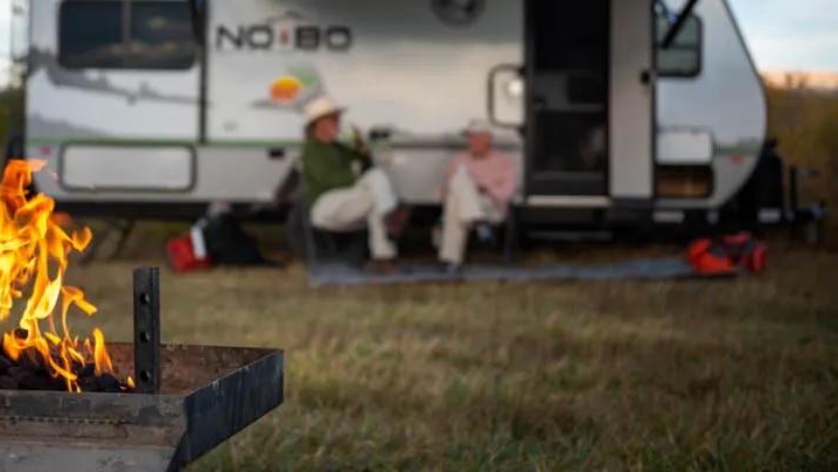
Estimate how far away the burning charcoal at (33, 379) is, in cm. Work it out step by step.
Edge pixels: (18, 381), (49, 381)
True size ≈ 6.0 cm
Size in pixels = 49 - 18 = 31 px
Focal length ≈ 1470 px
Distance from the camera = focal length · true size / size in pixels = 1470 · 6.0 / 31 = 284.5 cm
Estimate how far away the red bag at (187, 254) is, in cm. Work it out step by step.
Edge pixels: (166, 259), (208, 259)
True size ≈ 27.9 cm
Size in pixels = 208 - 166 = 42 px
Distance from the camera = focal length · true size / size in pixels = 1470 · 27.9 / 42 = 976.5 cm
